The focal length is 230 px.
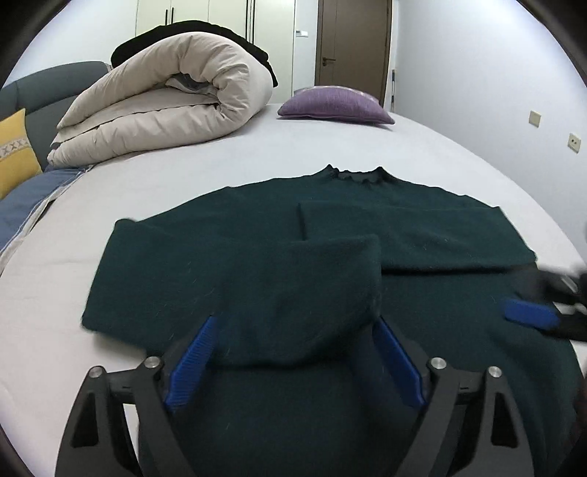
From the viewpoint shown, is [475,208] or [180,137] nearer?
[475,208]

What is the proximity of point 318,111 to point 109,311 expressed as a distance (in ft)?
2.677

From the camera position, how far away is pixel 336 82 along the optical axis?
2099mm

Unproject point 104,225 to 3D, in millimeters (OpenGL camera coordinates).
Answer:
(-303, 44, -263)

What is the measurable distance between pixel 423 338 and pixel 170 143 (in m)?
0.673

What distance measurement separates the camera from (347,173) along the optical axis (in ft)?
1.113

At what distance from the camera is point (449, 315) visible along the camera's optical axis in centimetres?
15.8

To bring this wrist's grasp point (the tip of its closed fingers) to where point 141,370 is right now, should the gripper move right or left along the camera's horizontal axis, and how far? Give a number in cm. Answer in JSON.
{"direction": "left", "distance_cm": 5.9}

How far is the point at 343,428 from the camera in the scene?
10.4 cm

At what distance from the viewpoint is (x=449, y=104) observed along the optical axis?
50.06 inches

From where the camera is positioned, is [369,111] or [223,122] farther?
[369,111]

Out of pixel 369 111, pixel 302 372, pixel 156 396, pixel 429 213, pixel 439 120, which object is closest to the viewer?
pixel 156 396

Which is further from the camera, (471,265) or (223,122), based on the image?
(223,122)

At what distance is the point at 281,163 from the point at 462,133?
182.6 centimetres

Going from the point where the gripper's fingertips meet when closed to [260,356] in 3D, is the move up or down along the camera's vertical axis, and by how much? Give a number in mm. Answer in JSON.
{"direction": "down", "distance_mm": 29}

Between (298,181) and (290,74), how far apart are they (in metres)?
2.090

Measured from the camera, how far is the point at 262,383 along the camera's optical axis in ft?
0.398

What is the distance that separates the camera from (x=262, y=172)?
365 millimetres

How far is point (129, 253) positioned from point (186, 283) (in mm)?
80

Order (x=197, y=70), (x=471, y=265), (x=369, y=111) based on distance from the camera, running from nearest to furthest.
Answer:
(x=471, y=265)
(x=197, y=70)
(x=369, y=111)

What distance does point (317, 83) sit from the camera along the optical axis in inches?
83.20

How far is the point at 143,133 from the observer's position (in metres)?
0.461

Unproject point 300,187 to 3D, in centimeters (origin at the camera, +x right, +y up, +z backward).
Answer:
(0.9, 9.1, -30.2)

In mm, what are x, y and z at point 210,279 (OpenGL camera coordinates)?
(-68, -22, -172)

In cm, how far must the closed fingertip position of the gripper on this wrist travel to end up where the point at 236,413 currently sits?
7.7

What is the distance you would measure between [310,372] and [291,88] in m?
2.337

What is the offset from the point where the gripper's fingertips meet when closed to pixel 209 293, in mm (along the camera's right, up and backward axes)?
(-65, 3, -32)
